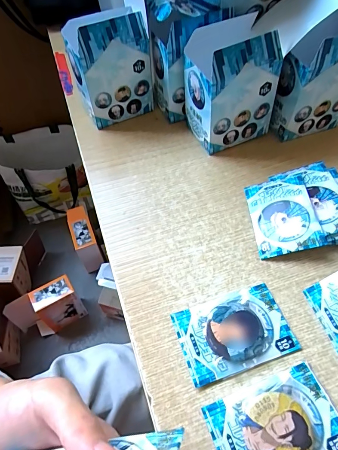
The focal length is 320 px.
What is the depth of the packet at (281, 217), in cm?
37.0
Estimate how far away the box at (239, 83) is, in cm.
41.3
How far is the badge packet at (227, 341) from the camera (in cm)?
30.3
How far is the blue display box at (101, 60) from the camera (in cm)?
45.1
